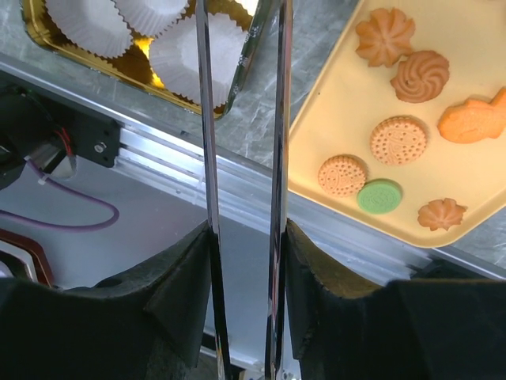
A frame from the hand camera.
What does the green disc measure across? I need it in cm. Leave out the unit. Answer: 4.4
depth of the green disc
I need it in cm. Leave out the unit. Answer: 32.7
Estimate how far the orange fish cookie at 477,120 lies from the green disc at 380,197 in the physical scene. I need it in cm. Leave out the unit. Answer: 11.2
